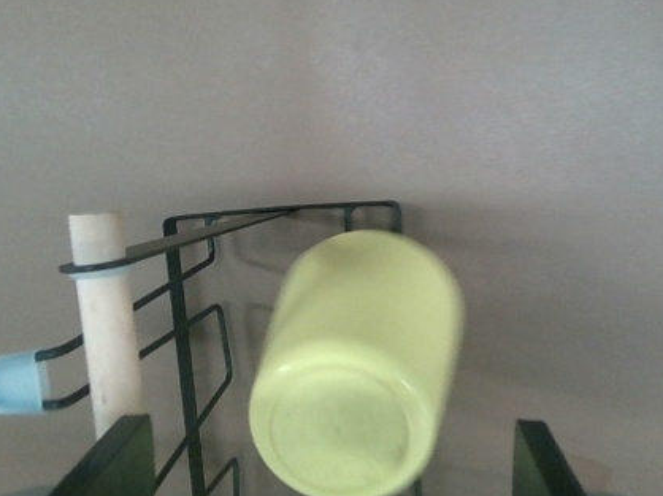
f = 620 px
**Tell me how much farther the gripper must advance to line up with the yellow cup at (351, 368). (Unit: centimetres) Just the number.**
1.9

